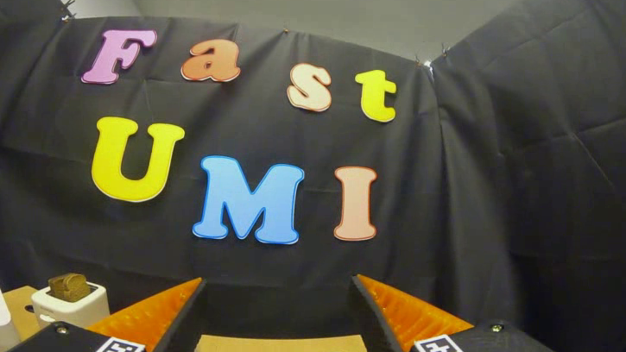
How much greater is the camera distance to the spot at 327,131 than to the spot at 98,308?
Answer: 59.4 cm.
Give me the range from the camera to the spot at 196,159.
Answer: 87.8 cm.
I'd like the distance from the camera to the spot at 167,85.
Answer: 89.2 cm.
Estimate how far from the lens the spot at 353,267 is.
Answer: 91.2 cm.
